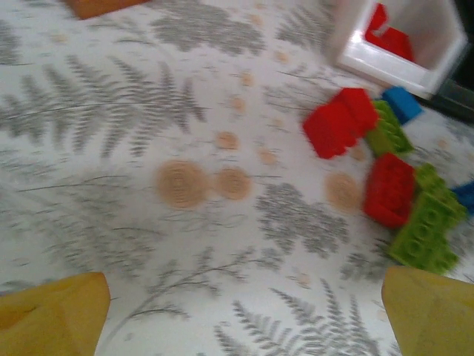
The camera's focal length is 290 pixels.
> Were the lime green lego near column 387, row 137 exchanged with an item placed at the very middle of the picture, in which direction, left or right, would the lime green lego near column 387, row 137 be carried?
left
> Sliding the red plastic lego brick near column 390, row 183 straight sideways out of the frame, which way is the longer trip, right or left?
left
